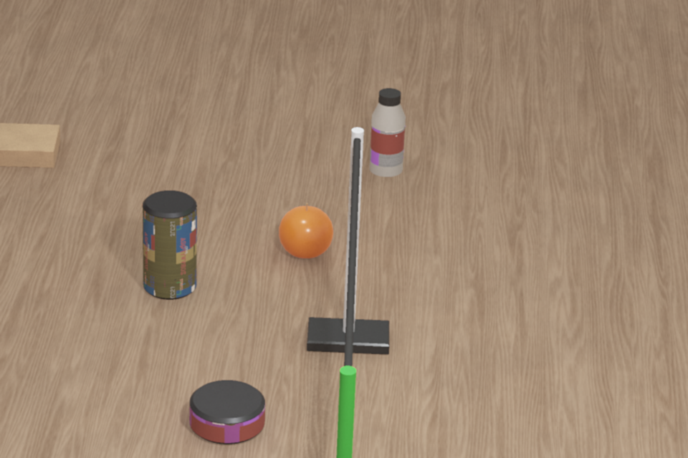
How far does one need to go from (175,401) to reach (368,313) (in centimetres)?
30.2

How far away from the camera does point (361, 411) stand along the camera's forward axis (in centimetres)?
258.0

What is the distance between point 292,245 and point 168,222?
19.7 centimetres

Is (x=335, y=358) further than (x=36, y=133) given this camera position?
No

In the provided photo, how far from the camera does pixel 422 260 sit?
2.88m

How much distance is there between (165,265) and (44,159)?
1.258 ft

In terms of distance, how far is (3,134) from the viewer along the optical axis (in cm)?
308.0

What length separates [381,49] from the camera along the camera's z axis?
342.1cm

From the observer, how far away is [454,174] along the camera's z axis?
3084mm

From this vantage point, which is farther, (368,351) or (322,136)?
(322,136)

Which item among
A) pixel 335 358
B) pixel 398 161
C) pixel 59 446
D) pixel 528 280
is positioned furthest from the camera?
pixel 398 161

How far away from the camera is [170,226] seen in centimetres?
271.8

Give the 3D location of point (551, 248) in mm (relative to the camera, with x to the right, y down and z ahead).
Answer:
(268, 25, 2918)

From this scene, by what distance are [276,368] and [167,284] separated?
19.8 centimetres

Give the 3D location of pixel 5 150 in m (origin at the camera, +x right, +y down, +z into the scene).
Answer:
(-0.456, -0.106, 3.044)

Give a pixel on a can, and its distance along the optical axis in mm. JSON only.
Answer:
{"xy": [227, 411], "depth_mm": 2508}

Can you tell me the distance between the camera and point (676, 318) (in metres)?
2.78

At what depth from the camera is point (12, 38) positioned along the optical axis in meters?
3.41
